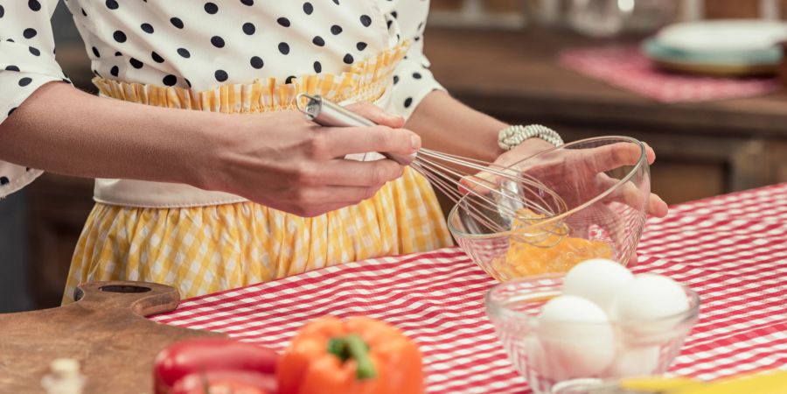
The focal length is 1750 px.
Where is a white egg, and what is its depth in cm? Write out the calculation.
Pixel: (574, 337)
Endpoints: (556, 297), (593, 376)
Span in pixels = √((593 - 556)² + (376 - 297)²) = 87 px
Actual span ≈ 5.5 cm
Depth = focal length × actual span / span in pixels = 1750 × 5.5 / 87 = 110.6 cm
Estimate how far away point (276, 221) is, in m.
1.49
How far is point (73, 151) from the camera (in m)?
1.37
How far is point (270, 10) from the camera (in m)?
1.46
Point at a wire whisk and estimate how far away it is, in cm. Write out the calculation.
Pixel: (468, 183)
Endpoints: (297, 99), (567, 230)
Span in pixels = √((567 - 297)² + (230 - 99)²) = 300 px
Actual span ≈ 24.0 cm
Depth = focal length × actual span / span in pixels = 1750 × 24.0 / 300 = 140.0 cm
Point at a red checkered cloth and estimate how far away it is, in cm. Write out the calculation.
Pixel: (658, 80)
Endpoints: (558, 57), (775, 90)
Span in pixels = √((775 - 558)² + (90 - 57)²) = 219 px
Actual span ≈ 30.1 cm
Depth = focal length × actual span / span in pixels = 1750 × 30.1 / 219 = 240.5 cm
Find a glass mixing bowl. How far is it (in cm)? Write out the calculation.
Pixel: (560, 210)
Endpoints: (462, 247), (649, 175)
Span in pixels = √((649 - 462)² + (247 - 175)²) = 200 px
Actual span ≈ 15.4 cm
Depth = focal length × actual span / span in pixels = 1750 × 15.4 / 200 = 134.8 cm
